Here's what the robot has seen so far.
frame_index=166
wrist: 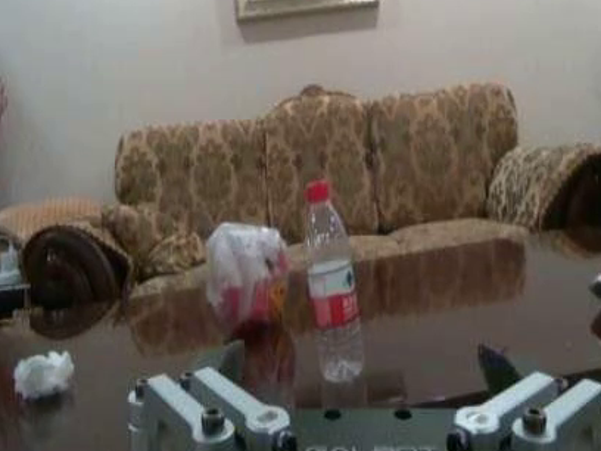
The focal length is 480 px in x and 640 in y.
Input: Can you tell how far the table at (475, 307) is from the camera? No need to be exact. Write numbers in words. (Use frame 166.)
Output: Eighty-six centimetres
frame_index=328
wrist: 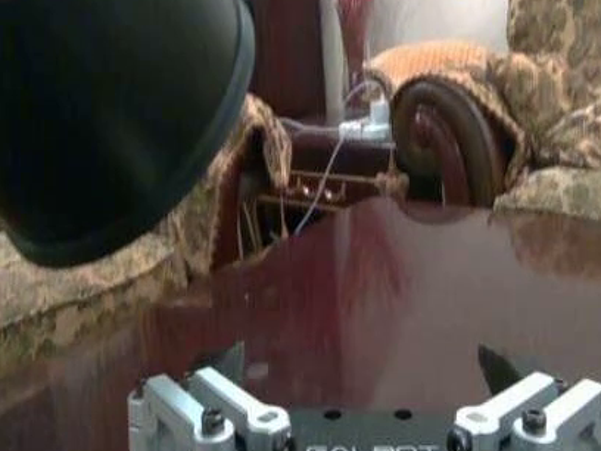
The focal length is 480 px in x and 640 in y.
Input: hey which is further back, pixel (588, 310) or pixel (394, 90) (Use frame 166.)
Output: Pixel (394, 90)
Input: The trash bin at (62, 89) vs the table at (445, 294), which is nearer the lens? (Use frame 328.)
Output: The trash bin
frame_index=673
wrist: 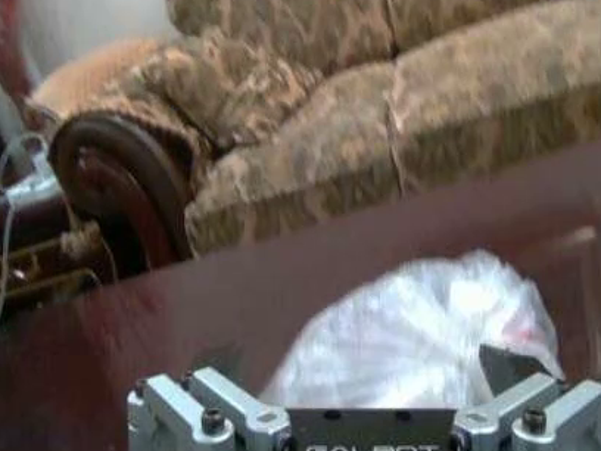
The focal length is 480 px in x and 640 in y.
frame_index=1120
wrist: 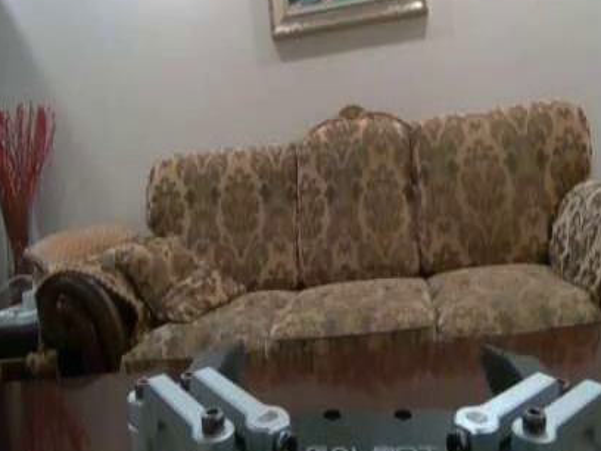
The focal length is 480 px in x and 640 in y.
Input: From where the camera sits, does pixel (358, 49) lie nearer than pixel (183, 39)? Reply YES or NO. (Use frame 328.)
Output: NO
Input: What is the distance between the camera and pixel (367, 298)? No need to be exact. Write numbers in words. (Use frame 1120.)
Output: One hundred seventy-six centimetres
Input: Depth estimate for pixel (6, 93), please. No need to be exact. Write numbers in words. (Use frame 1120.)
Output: Two hundred eighty-five centimetres
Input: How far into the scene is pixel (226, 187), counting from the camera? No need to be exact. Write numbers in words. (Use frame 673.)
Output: One hundred nineteen centimetres
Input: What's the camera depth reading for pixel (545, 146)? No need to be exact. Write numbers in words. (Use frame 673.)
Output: Ninety-four centimetres
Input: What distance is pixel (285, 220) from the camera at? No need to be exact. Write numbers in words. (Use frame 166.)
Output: Two hundred thirty-seven centimetres
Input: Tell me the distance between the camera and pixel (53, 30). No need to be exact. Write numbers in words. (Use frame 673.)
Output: Two hundred eighteen centimetres
